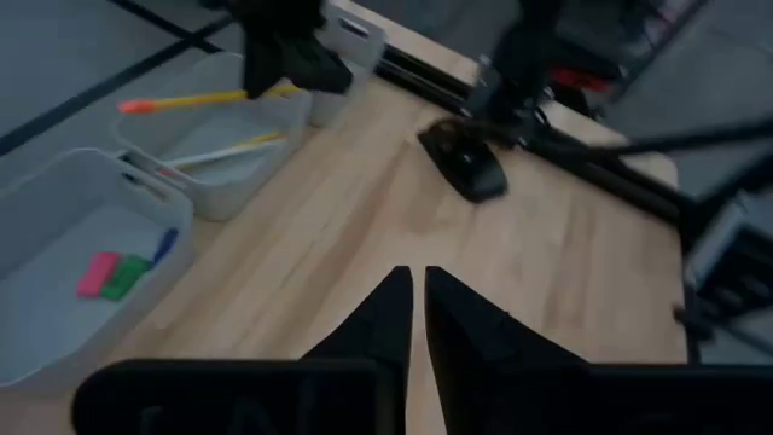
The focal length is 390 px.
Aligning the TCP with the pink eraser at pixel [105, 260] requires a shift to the left.
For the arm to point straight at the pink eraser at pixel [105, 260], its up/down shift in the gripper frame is 5 in down.
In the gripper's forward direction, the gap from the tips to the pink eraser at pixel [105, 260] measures 10 in.
